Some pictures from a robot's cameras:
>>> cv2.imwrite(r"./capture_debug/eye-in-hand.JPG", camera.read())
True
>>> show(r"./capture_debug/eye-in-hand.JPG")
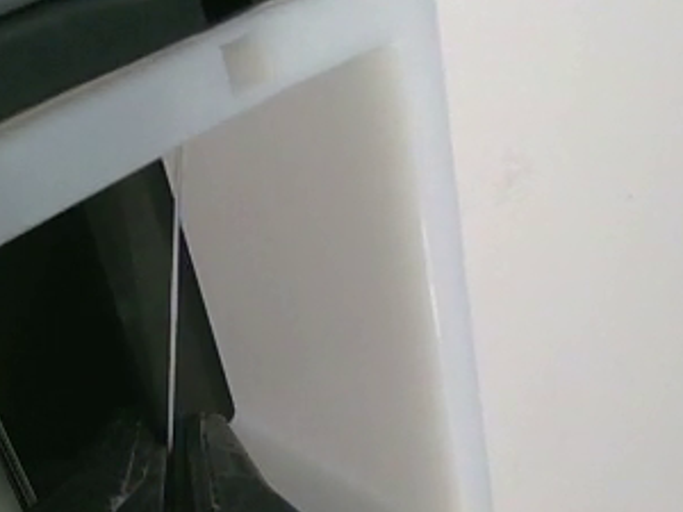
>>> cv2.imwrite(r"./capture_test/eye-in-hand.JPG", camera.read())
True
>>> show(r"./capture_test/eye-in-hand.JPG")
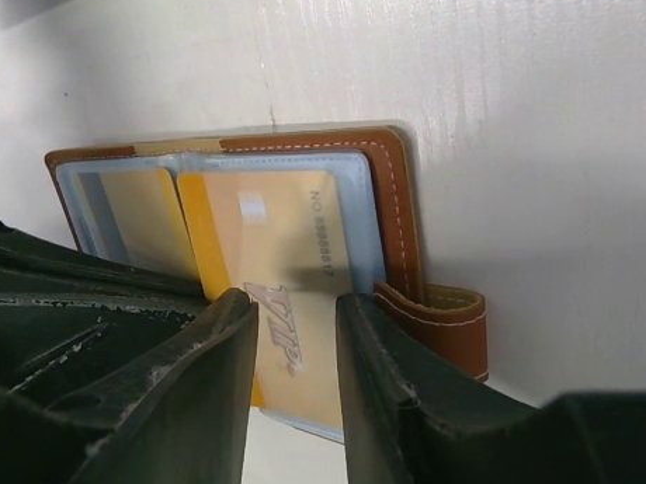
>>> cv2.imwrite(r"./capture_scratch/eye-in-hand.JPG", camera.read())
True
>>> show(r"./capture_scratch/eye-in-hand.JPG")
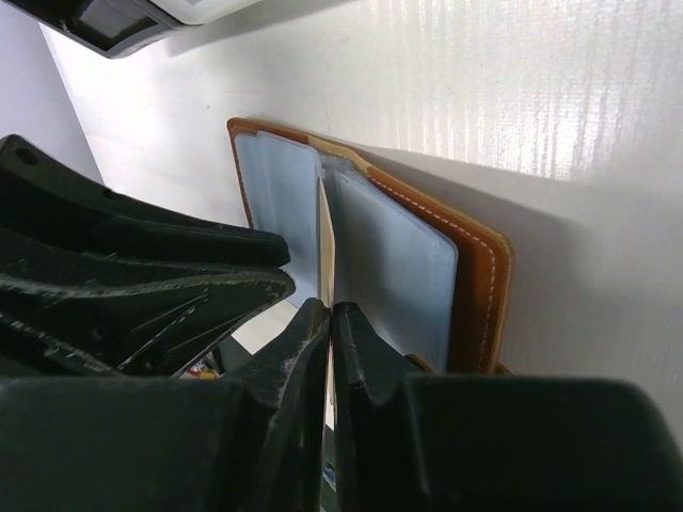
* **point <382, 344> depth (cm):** 9.6
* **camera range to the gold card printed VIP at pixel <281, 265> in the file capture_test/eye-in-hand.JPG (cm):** 15.9
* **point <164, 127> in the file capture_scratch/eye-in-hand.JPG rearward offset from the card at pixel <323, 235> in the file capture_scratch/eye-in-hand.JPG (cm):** 14.4
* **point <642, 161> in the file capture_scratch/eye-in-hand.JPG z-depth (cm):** 8.3
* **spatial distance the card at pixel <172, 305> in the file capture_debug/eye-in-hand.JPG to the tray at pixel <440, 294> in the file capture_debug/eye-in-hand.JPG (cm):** 6.1
